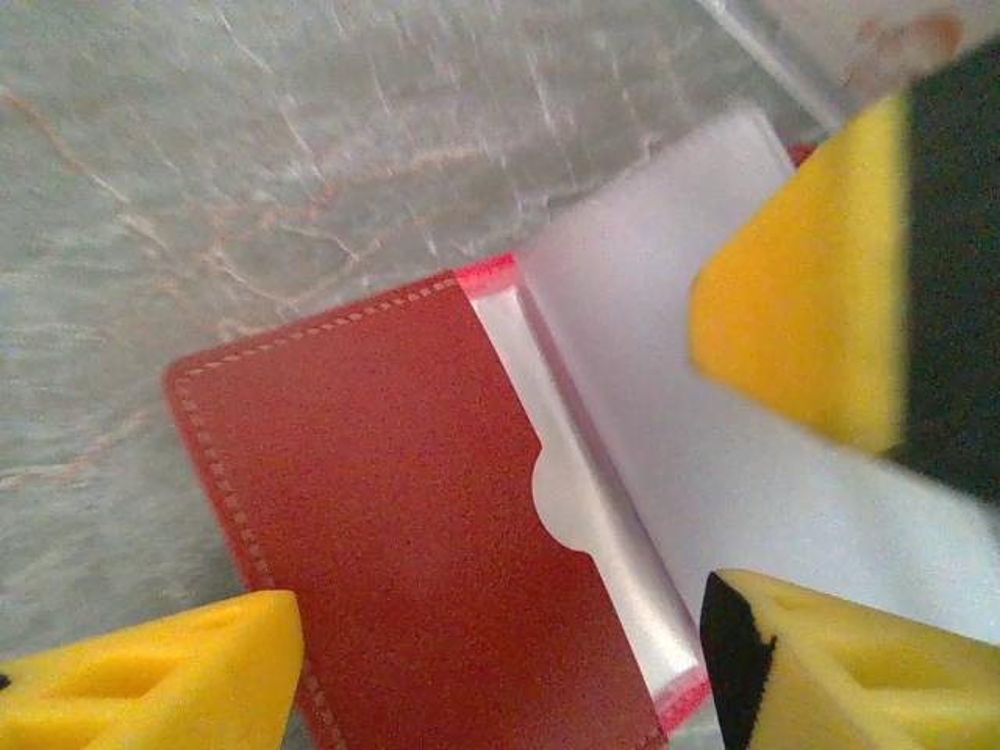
Find the depth of the red card holder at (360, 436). Answer in a sentence. -> The z-distance from the camera to the red card holder is 10.8 centimetres.
In the picture from the camera on the wrist, what's the up/down difference between the red card holder and the gripper's direction line? Answer in a sentence. -> Seen from the wrist camera, the red card holder sits off the gripper axis vertically, at 1.5 centimetres up.
Must the jaws be moved left so they line up with the red card holder? (yes/no) -> Yes
